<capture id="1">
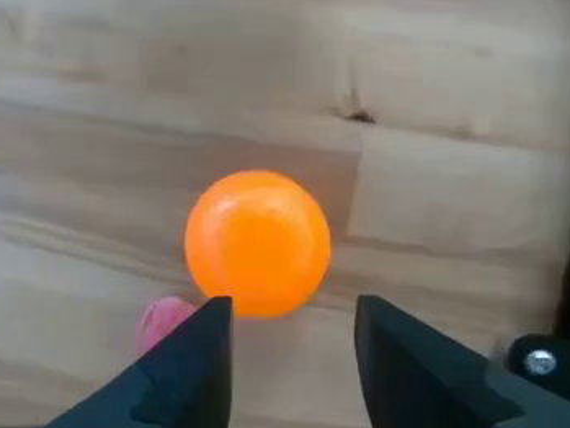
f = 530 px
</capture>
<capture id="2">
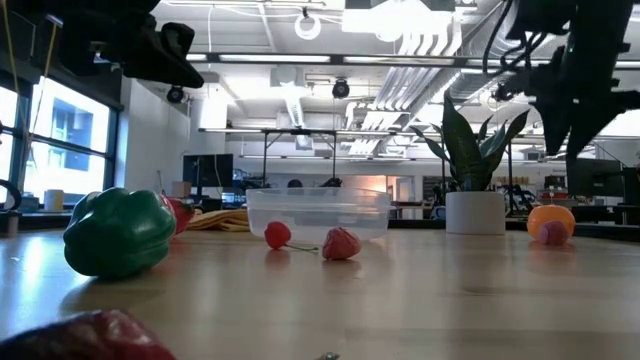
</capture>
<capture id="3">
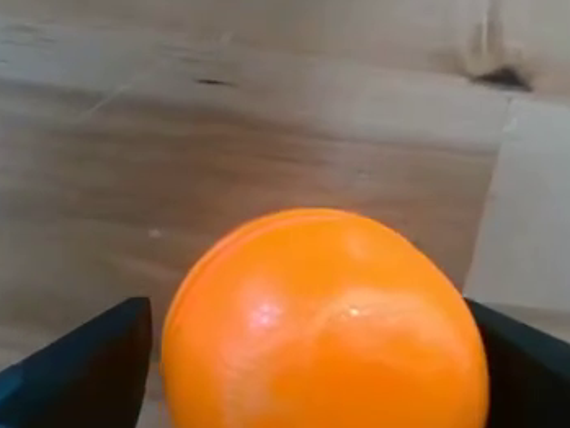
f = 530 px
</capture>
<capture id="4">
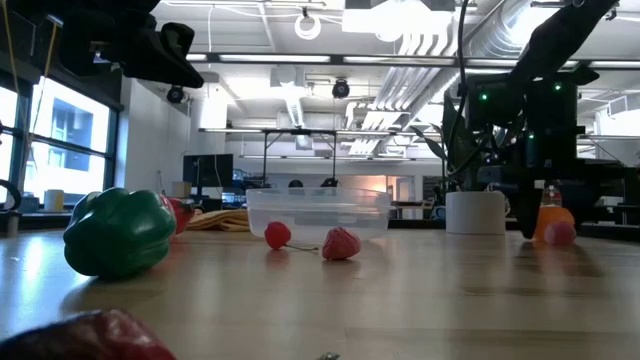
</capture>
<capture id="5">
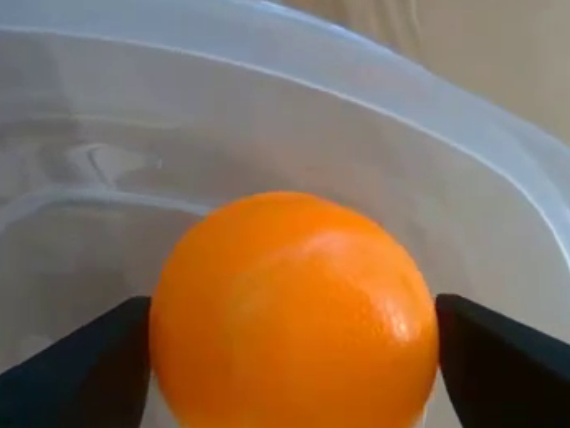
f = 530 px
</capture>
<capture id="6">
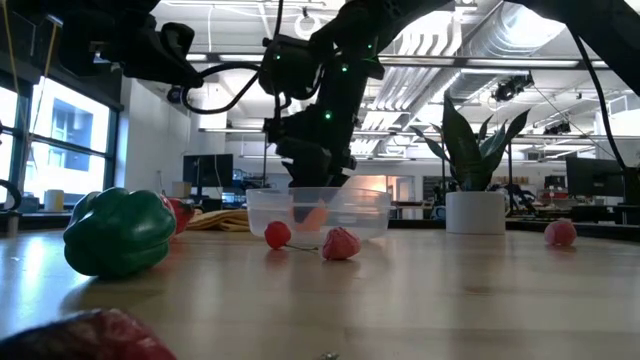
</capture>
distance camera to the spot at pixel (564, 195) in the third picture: 117 millimeters
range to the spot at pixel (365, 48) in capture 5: 136 millimeters
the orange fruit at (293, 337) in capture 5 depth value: 84 millimeters
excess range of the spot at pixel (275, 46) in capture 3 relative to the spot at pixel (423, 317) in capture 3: 29 millimeters
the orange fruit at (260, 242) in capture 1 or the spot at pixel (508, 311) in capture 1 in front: the orange fruit at (260, 242) in capture 1
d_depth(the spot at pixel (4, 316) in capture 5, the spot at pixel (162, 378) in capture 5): 28 millimeters
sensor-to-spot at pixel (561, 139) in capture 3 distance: 114 millimeters
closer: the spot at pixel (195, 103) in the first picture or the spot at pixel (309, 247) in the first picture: the spot at pixel (309, 247) in the first picture
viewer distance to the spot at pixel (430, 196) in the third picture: 114 millimeters
